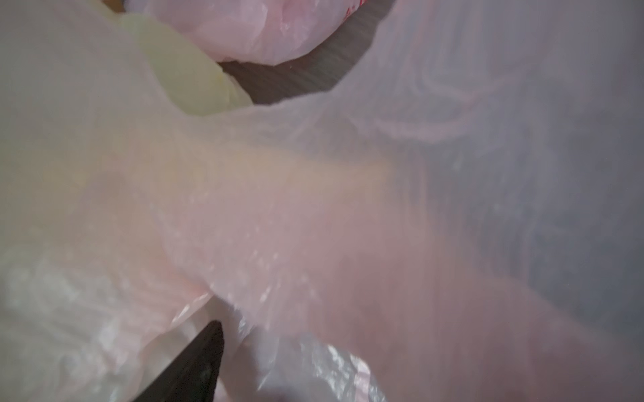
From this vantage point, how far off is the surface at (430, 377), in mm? It's 65 millimetres away.
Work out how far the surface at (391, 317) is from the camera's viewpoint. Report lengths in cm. 17.2 centimetres, roughly.
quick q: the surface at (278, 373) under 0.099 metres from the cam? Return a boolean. false
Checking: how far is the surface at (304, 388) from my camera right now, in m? Close to 0.160 metres.
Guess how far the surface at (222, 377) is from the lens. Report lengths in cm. 16.0 centimetres, roughly.
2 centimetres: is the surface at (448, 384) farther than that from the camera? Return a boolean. true
